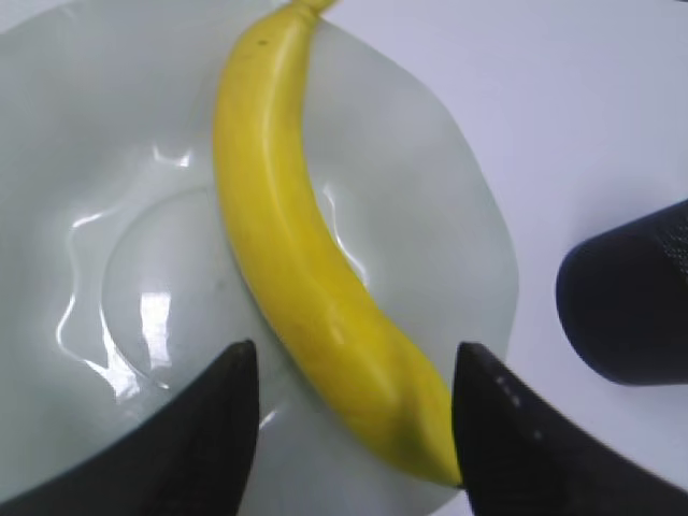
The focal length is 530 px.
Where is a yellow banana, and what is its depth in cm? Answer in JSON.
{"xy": [291, 248], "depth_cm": 19.2}
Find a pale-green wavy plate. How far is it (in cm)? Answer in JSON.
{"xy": [108, 160], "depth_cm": 21.5}
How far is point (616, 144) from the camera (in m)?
0.307
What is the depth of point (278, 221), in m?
0.195
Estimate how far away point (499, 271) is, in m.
0.198
